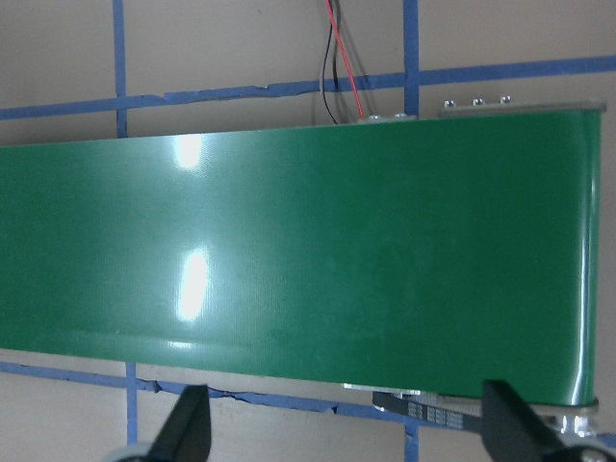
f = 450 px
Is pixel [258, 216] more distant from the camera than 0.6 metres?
No
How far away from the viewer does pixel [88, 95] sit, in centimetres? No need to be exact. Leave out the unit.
38
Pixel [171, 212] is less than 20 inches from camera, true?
Yes
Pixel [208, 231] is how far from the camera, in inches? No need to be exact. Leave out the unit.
11
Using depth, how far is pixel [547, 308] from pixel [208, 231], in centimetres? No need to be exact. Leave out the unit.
20
